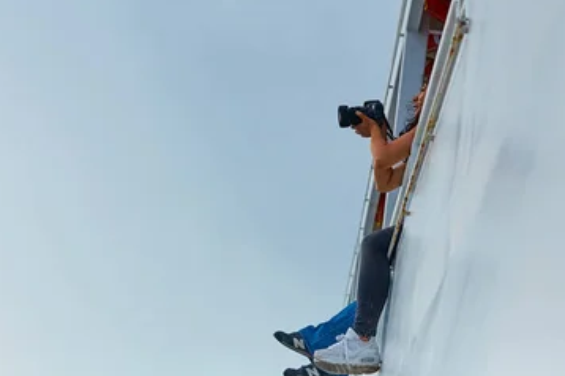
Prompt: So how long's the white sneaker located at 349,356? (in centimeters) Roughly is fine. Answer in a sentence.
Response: I make the white sneaker located at 349,356 about 26 centimeters.

